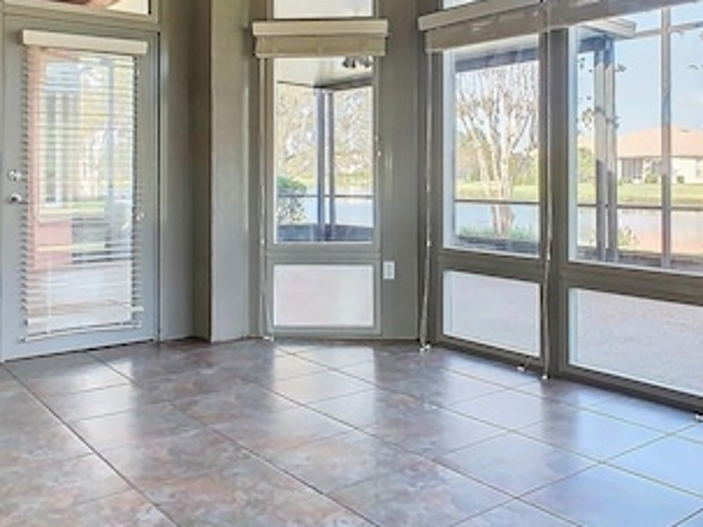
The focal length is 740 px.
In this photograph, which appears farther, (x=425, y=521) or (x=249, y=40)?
(x=249, y=40)

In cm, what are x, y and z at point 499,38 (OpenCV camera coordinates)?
(93, -141, 441)

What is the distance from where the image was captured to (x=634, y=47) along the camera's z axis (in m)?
3.81

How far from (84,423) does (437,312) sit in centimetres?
236

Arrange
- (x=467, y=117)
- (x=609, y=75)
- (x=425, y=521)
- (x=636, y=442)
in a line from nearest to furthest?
1. (x=425, y=521)
2. (x=636, y=442)
3. (x=609, y=75)
4. (x=467, y=117)

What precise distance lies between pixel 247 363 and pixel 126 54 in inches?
87.7

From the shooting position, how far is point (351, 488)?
2916 mm

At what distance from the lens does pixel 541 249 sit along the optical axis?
443 cm

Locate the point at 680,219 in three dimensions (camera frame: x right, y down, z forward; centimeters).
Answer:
(169, -23, 364)

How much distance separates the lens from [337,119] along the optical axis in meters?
5.28

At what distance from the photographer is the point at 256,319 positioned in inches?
216

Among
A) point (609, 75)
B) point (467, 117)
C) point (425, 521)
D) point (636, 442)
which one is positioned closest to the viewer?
point (425, 521)

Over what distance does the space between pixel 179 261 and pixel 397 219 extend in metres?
1.57

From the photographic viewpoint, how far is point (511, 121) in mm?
4611

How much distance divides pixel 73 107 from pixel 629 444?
3.91 meters

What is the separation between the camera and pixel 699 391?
365 cm

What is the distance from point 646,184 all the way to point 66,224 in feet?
11.8

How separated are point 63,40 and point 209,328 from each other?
2117 millimetres

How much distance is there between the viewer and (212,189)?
17.1 ft

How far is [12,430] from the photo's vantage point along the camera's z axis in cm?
371

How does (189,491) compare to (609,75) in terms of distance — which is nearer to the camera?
(189,491)

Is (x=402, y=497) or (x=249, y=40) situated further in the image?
(x=249, y=40)

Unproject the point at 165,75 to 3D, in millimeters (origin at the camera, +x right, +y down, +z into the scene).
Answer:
(-1285, -1341, 5271)
